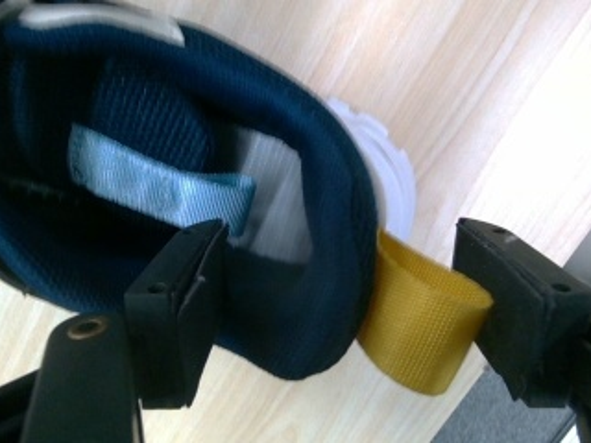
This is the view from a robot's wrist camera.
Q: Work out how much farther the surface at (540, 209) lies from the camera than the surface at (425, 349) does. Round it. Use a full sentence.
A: The surface at (540, 209) is more remote from the camera than the surface at (425, 349) by 10 centimeters.
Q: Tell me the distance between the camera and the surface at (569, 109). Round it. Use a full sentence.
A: Measured from the camera, the surface at (569, 109) is 17 centimeters away.
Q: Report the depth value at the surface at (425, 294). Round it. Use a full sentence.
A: The distance between the lens and the surface at (425, 294) is 8 centimeters.
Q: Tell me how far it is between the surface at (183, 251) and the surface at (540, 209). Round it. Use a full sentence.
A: The distance separating the surface at (183, 251) and the surface at (540, 209) is roughly 17 centimeters.
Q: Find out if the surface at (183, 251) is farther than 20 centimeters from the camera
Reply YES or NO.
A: NO
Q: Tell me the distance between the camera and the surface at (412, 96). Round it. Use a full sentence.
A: Seen from the camera, the surface at (412, 96) lies at a depth of 17 centimeters.
